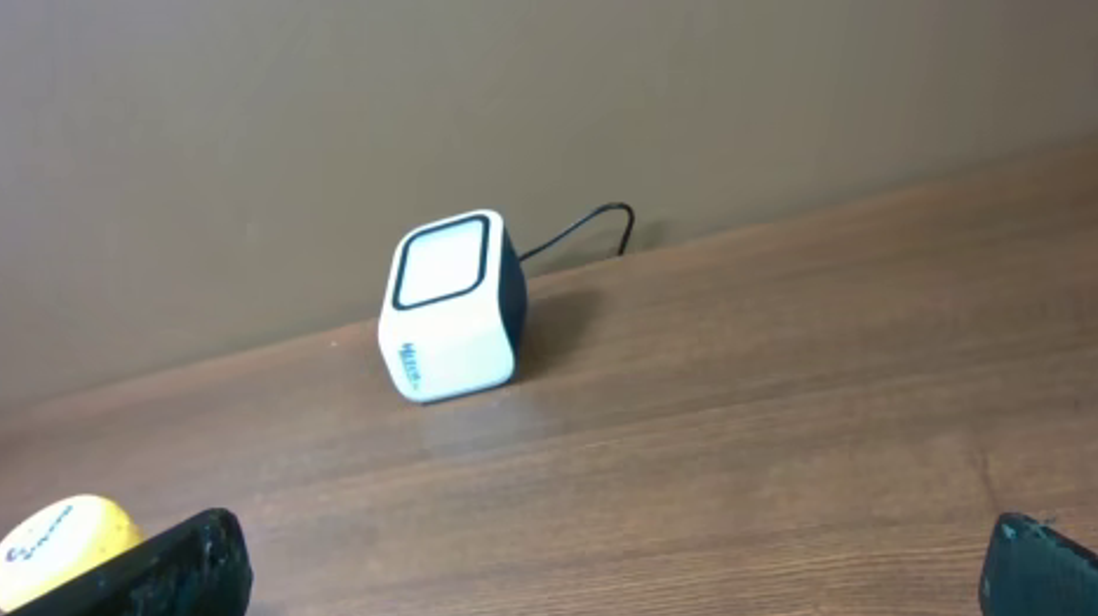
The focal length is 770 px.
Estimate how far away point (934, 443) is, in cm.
34.8
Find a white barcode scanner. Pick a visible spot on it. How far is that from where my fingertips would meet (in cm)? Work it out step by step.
Where the fingertips would meet: at (614, 548), depth ≈ 9.5 cm
White barcode scanner: at (459, 295), depth ≈ 51.2 cm
Forward = object depth - fingertip depth = 51.2 - 9.5 = 41.7 cm
Right of the fingertips ≈ -10.5 cm
Down from the fingertips ≈ -1.7 cm
Straight-line distance = √(forward² + right² + down²) = √(41.7² + (-10.5)² + (-1.7)²) = 43.0 cm
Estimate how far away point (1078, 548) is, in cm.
7.9
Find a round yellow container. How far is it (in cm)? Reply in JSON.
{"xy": [83, 530], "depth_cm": 33.9}
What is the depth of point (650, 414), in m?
0.44
